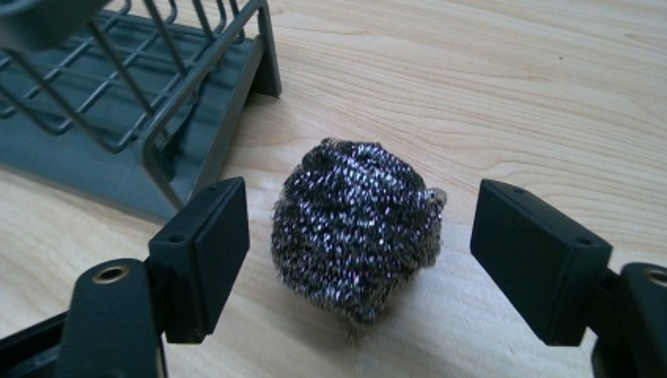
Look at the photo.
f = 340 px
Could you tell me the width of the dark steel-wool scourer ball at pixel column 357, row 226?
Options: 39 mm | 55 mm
55 mm

